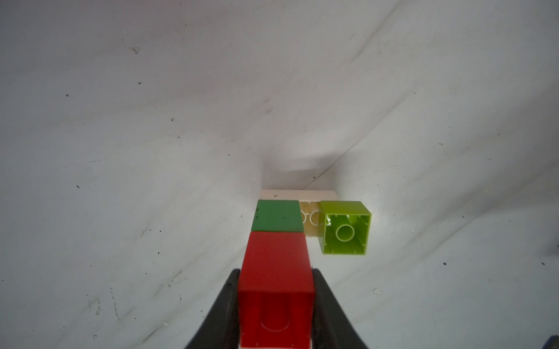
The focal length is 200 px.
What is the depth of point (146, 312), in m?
0.212
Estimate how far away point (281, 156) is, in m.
0.162
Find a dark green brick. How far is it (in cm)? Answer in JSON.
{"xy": [270, 221], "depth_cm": 11.2}
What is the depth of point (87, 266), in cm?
19.8
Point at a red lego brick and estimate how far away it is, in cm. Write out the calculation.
Pixel: (276, 285)
Edge pixels: (238, 288), (314, 291)
Size in pixels = √((314 − 238)² + (291 − 288)²) = 76 px
True size ≈ 2.8 cm
Depth = focal length × true size ÷ size in pixels = 200 × 2.8 ÷ 76 = 7.4 cm
